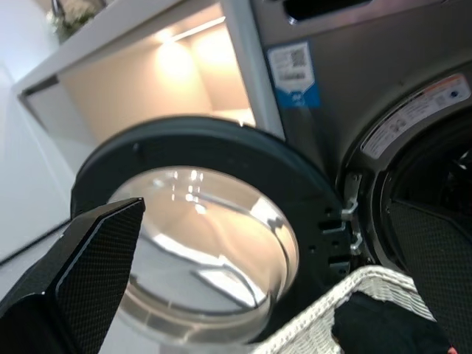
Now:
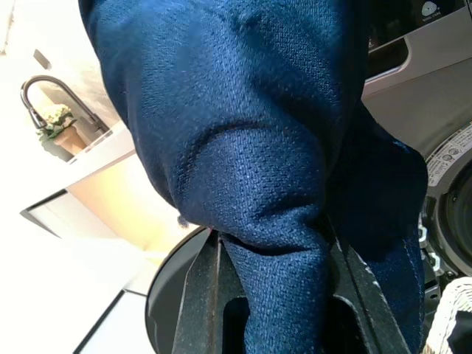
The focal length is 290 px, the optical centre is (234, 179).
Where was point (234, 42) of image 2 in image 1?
out of view
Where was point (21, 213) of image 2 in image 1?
[18, 98]
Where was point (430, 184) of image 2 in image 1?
[373, 156]
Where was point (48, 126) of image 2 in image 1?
[67, 19]
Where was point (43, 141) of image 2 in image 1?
[59, 36]
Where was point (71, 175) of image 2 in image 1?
[61, 57]
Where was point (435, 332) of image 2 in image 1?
[327, 301]
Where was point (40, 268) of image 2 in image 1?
[21, 154]
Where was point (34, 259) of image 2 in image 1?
[17, 143]
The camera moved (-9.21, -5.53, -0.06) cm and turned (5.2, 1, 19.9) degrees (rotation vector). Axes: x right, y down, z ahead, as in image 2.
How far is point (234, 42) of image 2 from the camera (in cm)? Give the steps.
Match in image 1: out of view, so can't triangulate
Estimated depth: about 7.6 cm
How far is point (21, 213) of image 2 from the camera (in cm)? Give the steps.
Match in image 1: (18, 98)
Lens distortion: too large to triangulate
Estimated depth: about 125.7 cm
